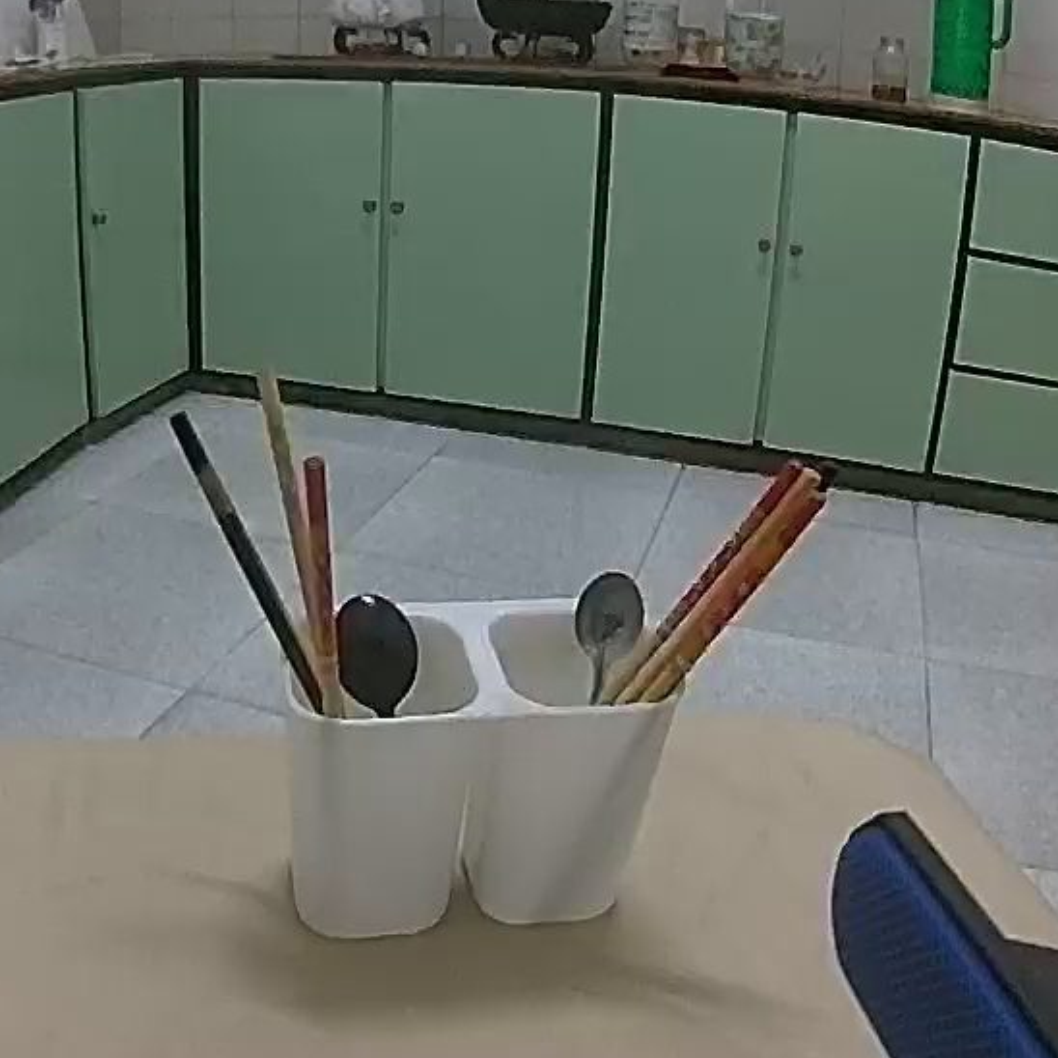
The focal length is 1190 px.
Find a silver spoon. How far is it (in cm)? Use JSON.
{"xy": [607, 616], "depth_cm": 48.0}
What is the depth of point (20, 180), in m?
2.071
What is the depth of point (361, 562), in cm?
197.6
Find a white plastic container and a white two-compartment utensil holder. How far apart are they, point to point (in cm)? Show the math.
White plastic container: pixel (381, 790), depth ~ 43.2 cm
White two-compartment utensil holder: pixel (501, 773), depth ~ 44.3 cm
Offset across the image ~ 4.6 cm
Depth offset = 44.3 - 43.2 = 1.1 cm
Total distance = sqrt(offset across the image**2 + depth offset**2) = sqrt(4.6**2 + 1.1**2) = 4.7 cm
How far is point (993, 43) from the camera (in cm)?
195.3
